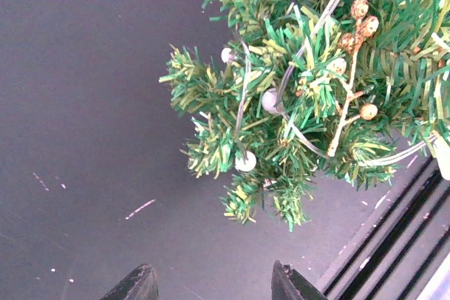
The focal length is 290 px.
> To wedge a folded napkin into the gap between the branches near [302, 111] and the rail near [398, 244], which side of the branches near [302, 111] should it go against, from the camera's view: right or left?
right
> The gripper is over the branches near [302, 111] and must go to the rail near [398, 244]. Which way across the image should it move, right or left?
right
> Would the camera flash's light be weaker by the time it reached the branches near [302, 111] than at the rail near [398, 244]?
no
